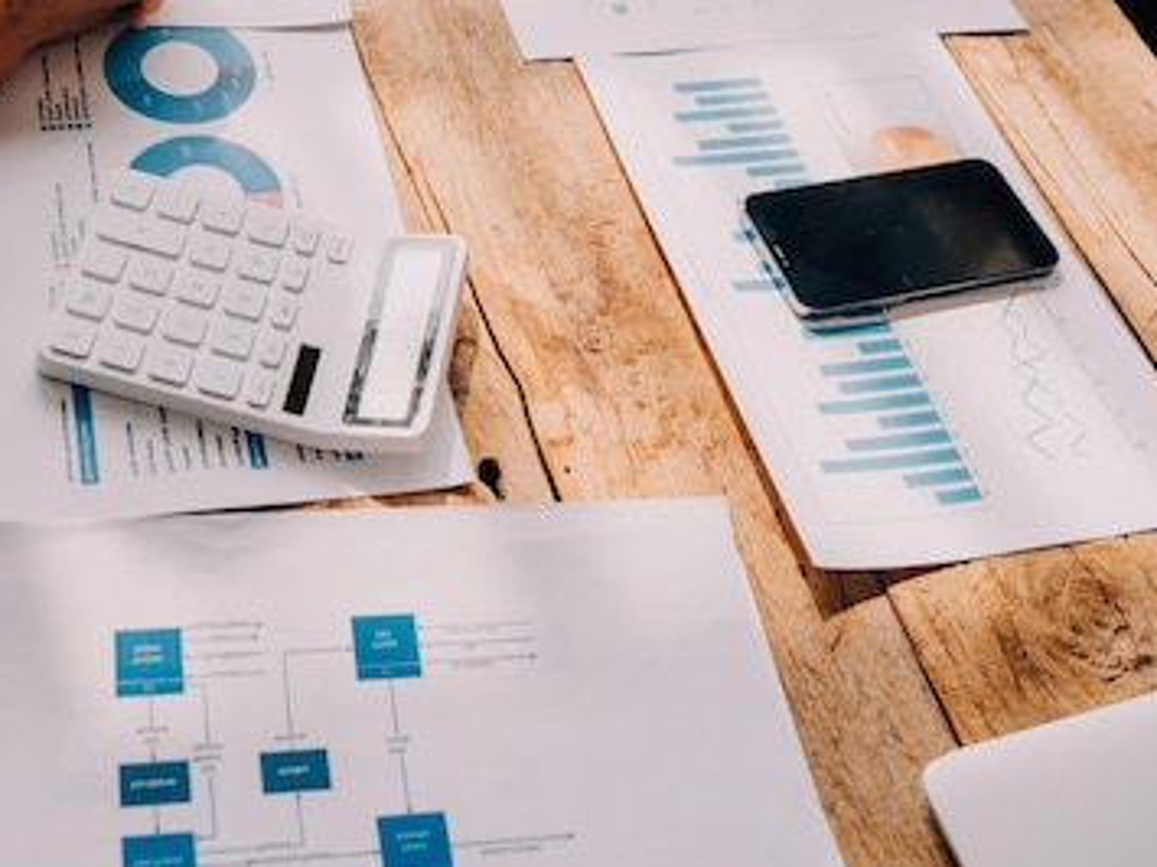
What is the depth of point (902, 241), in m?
0.91
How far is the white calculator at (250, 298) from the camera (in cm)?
80.3
